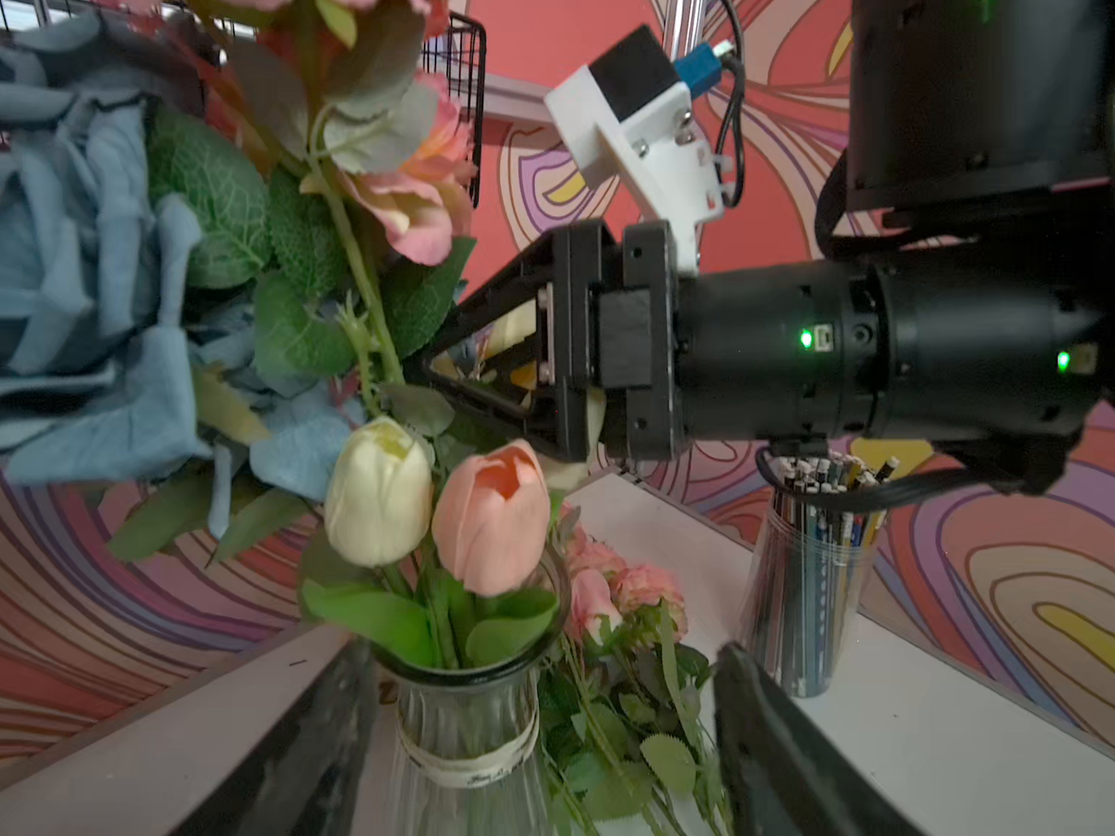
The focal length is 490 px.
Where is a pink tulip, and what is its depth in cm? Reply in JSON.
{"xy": [493, 503], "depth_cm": 13.4}
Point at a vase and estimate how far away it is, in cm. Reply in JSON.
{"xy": [469, 773], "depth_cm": 22.7}
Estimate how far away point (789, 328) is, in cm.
14.4
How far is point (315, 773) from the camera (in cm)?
7.5
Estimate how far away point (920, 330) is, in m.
0.13
